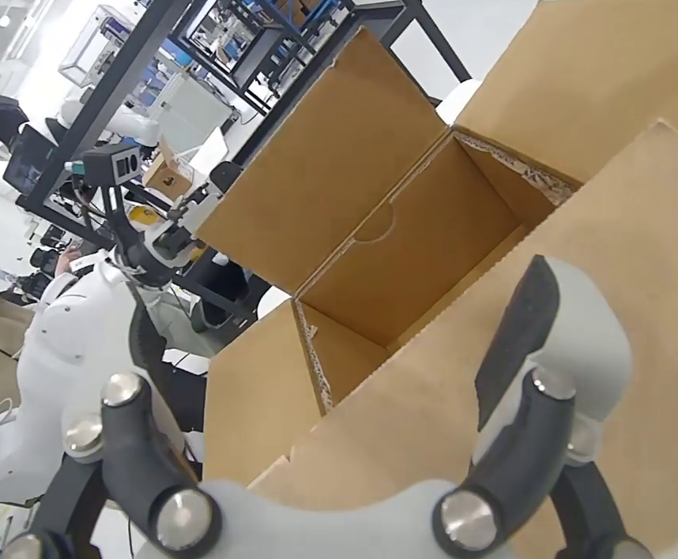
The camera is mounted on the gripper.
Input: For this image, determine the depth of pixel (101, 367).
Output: about 3.4 in
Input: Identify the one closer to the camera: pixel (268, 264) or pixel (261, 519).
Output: pixel (261, 519)
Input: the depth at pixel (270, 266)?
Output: about 15.2 in
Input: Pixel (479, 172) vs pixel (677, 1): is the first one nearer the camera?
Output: no
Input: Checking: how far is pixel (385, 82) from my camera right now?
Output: about 11.9 in
